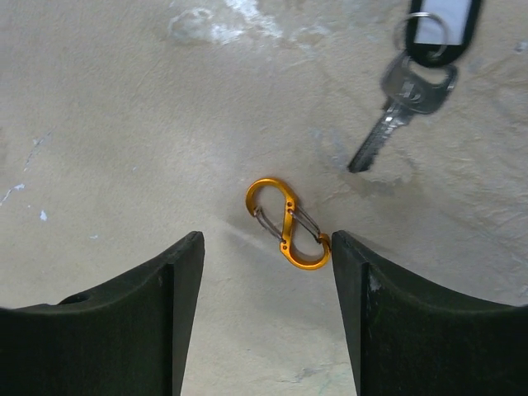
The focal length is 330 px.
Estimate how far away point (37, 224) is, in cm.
20.6
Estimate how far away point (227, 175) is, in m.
0.156
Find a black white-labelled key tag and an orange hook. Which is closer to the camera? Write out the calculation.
Black white-labelled key tag: at (451, 20), depth ≈ 10.7 cm
Orange hook: at (294, 212), depth ≈ 15.2 cm
Comparison: 10.7 < 15.2
Closer to the camera: black white-labelled key tag
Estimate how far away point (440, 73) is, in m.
0.117
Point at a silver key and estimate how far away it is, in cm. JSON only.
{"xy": [411, 95], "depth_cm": 12.2}
